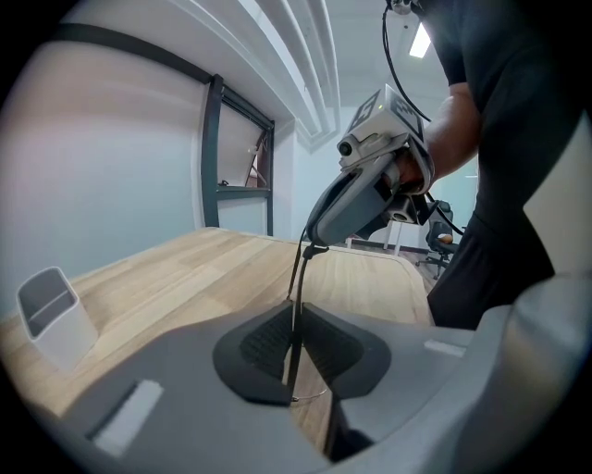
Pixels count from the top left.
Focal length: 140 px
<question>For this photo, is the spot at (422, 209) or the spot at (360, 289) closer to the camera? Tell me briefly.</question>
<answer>The spot at (422, 209), by the look of it.</answer>
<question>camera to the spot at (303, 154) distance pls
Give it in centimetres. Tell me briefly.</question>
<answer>About 210.4 centimetres from the camera.</answer>
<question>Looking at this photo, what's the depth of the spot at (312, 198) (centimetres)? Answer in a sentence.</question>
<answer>That's 271.7 centimetres.</answer>
